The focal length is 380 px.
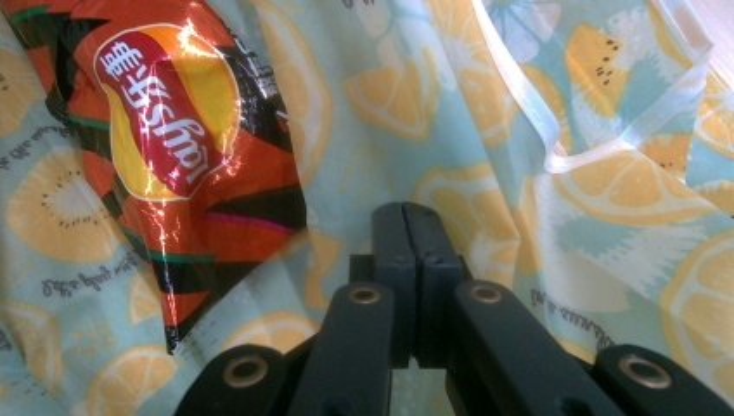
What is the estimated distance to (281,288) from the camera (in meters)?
0.139

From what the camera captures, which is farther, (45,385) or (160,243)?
(45,385)

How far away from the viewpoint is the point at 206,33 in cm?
10.2

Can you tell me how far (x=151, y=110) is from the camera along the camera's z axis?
9.5 centimetres

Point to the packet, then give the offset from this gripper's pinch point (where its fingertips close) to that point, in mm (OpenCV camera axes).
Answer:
(173, 148), offset (-59, -22, -15)

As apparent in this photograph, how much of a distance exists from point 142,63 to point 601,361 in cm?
11.7

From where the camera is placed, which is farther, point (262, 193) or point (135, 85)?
point (262, 193)

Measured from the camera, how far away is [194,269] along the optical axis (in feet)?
0.340

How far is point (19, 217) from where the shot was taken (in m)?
0.139

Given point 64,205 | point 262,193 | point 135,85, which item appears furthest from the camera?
point 64,205

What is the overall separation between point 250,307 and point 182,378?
0.031m

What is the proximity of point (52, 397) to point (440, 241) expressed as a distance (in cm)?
13.7

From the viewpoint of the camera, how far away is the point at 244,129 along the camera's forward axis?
0.360ft

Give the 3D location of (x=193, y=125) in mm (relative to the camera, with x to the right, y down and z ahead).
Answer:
(-46, -22, 100)

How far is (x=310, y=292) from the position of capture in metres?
0.138

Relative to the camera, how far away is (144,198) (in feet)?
0.311

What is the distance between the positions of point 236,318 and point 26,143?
0.361 ft

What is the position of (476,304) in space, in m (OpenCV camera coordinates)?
(0.020, 0.017, 0.067)
